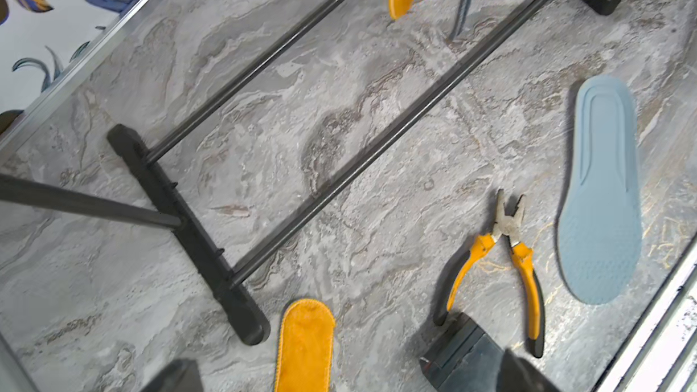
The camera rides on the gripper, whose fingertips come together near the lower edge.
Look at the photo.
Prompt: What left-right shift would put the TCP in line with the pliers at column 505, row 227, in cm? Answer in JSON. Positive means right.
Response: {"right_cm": 16.9}

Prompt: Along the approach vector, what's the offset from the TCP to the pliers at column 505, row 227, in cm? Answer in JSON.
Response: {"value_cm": 28.2}

